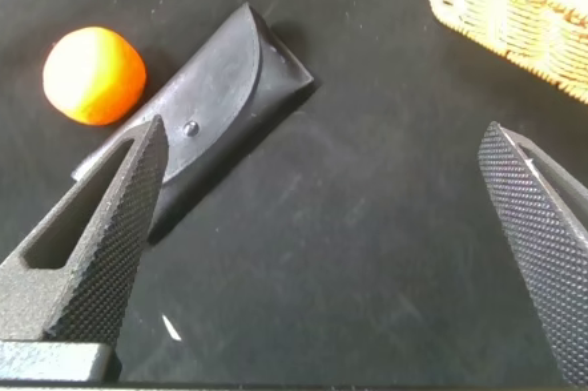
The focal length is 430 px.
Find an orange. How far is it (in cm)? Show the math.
Pixel: (95, 69)
Opposite edges: (60, 110), (126, 43)
Apparent span = sqrt((126 - 60)**2 + (110 - 43)**2) = 94 px
Real span ~ 7.0 cm
Depth = focal length * real span / apparent span = 430 * 7.0 / 94 = 32.0 cm
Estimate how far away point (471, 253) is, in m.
0.218
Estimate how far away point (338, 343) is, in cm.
22.6
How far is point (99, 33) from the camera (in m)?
0.326
